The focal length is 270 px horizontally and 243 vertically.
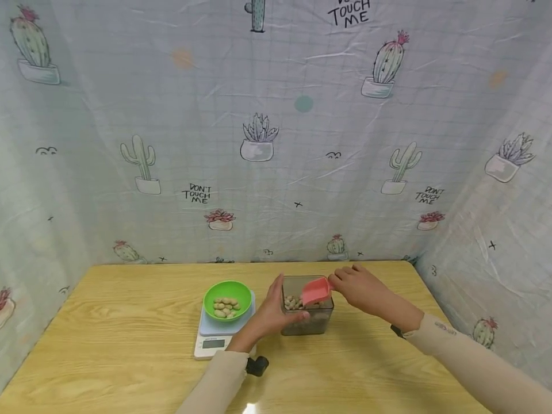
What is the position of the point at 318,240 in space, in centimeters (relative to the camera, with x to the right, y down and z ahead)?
(13.1, 11.2, 82.2)

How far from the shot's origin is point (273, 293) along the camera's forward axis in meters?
0.60

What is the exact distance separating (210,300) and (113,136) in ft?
1.52

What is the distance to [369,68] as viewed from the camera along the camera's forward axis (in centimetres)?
51.6

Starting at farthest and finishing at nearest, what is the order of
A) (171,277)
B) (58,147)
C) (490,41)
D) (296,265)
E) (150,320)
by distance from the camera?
(296,265) → (171,277) → (150,320) → (58,147) → (490,41)

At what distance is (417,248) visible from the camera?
877 millimetres

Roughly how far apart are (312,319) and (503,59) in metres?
0.72

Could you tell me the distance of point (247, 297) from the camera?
27.17 inches

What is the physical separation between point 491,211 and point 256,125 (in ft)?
2.01

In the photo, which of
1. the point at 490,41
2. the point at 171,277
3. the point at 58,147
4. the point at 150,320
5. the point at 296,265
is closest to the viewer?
the point at 490,41

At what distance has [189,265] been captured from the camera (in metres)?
0.84

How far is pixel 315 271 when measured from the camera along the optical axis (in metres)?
0.88

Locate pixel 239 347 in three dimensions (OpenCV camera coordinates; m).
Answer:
(-0.068, 0.289, 0.503)

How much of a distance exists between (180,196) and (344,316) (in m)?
0.56

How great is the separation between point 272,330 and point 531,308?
51.1 centimetres

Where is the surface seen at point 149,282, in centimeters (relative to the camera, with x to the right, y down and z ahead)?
(-35.7, 23.6, 77.4)

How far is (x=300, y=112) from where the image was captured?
1.882 feet

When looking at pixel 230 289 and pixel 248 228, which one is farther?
pixel 248 228

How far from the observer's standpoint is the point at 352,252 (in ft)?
2.85

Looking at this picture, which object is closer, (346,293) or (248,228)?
(346,293)

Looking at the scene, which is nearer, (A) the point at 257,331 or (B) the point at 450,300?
(A) the point at 257,331

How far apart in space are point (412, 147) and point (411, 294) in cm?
47.3

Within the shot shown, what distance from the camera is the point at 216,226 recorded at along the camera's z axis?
766mm
